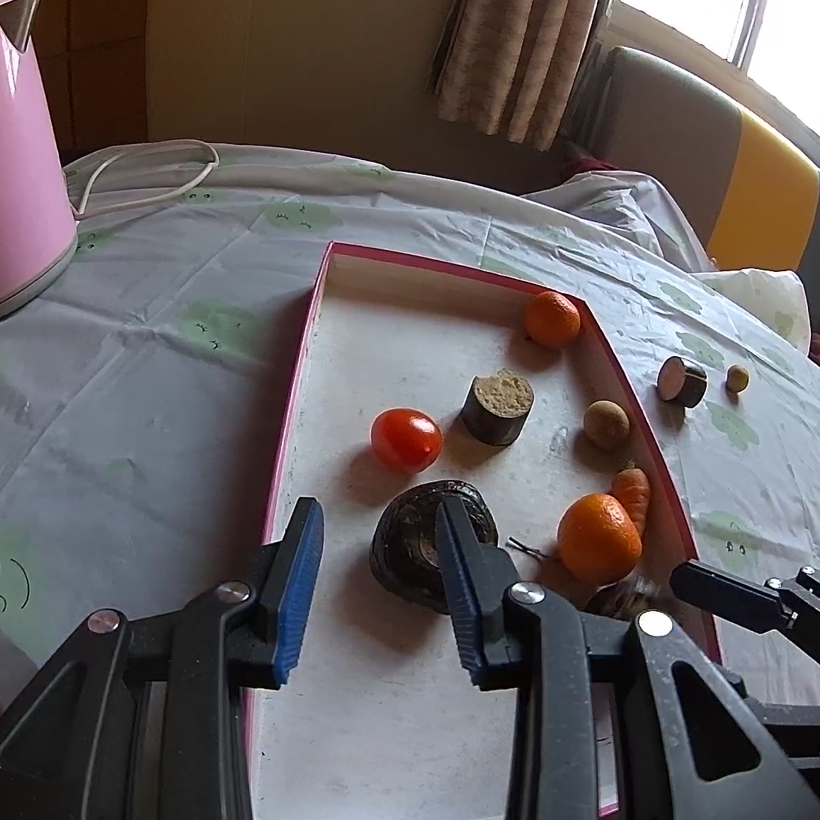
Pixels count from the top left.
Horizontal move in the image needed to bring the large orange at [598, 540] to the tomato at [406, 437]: left.
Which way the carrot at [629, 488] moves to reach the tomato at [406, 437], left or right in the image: left.
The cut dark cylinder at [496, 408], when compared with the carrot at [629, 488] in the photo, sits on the left.
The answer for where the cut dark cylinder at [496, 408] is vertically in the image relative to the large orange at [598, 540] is up.
